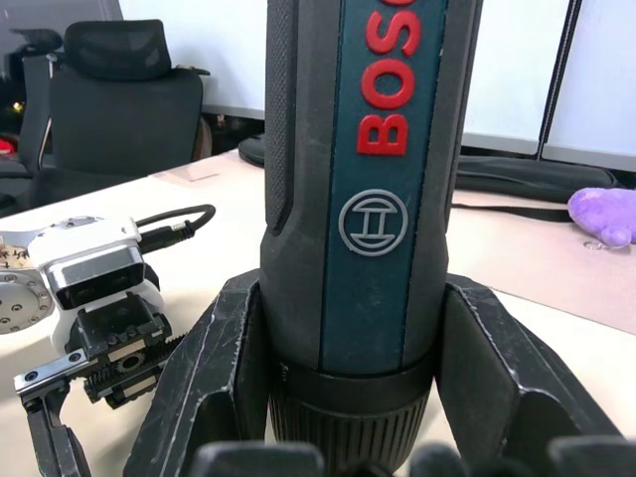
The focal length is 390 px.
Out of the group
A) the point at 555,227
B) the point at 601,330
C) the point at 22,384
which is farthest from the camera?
the point at 555,227

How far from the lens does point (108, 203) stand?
0.591 metres

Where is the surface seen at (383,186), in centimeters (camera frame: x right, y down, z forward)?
(1.0, -0.8, 6.5)

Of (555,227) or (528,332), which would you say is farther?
(555,227)

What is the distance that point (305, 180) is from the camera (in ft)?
0.214

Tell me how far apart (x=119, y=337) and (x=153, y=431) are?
111mm

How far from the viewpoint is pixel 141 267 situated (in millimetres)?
162

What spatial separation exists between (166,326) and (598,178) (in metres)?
0.598

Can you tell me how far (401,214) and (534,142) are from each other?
0.850 m

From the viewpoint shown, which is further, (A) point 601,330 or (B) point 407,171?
(A) point 601,330

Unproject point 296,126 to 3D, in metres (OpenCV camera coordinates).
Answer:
(-0.004, -0.018, 0.064)

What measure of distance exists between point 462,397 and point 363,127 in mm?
51

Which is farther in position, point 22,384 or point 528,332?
point 22,384

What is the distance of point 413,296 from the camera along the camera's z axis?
0.071 metres

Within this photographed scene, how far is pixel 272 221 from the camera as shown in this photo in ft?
0.230

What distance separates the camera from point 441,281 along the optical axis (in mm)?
75

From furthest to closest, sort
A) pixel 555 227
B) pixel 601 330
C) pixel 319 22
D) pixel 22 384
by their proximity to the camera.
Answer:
pixel 555 227 → pixel 601 330 → pixel 22 384 → pixel 319 22

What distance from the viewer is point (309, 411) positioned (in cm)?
7.6

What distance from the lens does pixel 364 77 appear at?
0.060m

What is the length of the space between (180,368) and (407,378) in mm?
42

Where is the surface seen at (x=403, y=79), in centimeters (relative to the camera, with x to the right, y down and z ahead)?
(1.3, -2.4, 6.1)

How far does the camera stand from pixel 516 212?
519 mm
